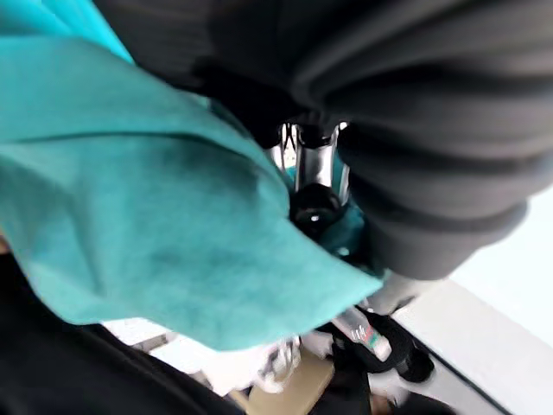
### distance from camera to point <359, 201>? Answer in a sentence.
Point <359, 201> sits about 2.9 in away.

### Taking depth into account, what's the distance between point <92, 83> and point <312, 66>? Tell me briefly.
Just about 2.4 in.

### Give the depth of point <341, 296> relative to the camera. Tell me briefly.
3.2 in, roughly.

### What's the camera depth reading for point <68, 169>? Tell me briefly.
Maybe 3.0 in.

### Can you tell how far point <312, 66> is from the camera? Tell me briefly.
Depth: 2.2 in.

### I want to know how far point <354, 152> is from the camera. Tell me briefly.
2.6 in.

